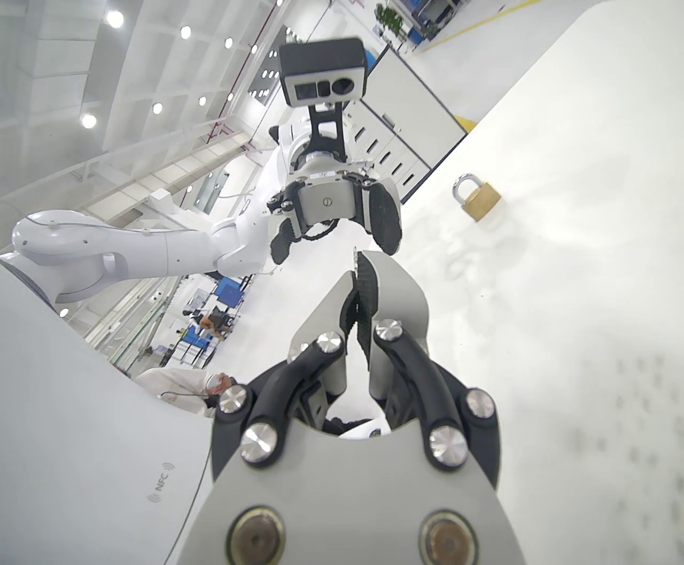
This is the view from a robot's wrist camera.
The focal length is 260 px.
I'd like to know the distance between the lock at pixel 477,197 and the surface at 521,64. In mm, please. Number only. 2668
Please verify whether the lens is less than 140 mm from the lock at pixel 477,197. nope
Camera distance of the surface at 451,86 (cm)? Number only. 312.9
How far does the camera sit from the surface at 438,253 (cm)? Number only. 38.6
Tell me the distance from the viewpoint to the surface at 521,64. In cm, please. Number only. 197.7
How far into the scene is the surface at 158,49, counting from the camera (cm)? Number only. 339.6
